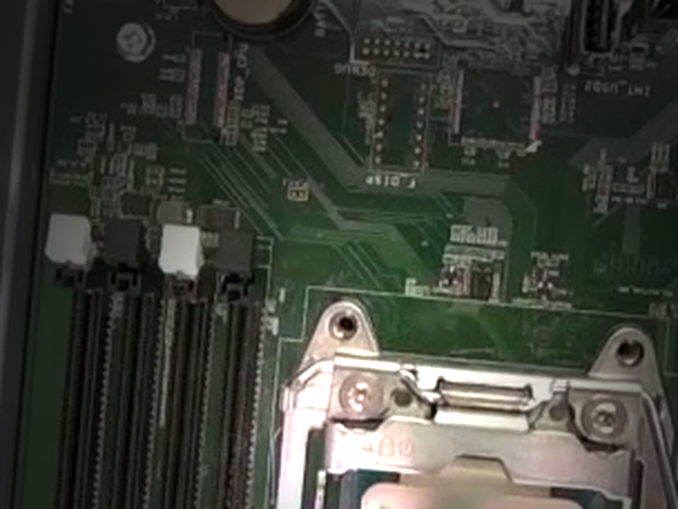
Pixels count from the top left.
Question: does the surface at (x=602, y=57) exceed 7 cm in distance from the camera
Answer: yes

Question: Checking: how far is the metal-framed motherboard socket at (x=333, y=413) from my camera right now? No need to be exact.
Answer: 17 cm

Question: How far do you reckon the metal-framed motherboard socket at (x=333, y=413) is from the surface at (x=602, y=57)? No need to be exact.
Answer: 8 cm

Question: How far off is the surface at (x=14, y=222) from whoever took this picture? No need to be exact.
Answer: 17 cm

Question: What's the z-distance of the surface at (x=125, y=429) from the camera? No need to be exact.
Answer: 17 cm

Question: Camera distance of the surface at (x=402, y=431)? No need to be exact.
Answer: 17 cm

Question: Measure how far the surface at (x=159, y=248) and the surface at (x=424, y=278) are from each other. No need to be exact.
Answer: 5 cm

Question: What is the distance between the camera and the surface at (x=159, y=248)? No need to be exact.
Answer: 18 cm

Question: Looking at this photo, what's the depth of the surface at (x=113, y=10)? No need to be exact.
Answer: 18 cm

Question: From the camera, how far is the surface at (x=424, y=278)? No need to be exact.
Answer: 17 cm

